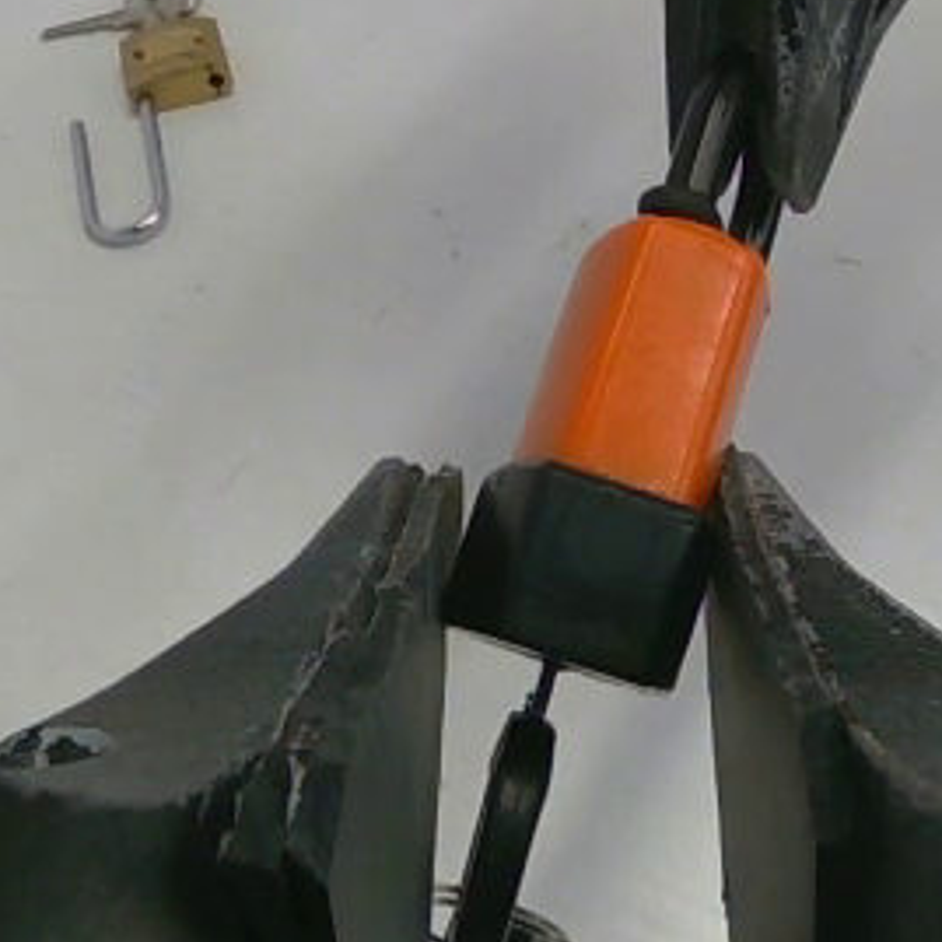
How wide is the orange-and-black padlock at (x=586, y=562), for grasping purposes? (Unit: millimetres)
18 millimetres
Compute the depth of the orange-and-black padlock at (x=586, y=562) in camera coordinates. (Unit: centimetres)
11.7 centimetres
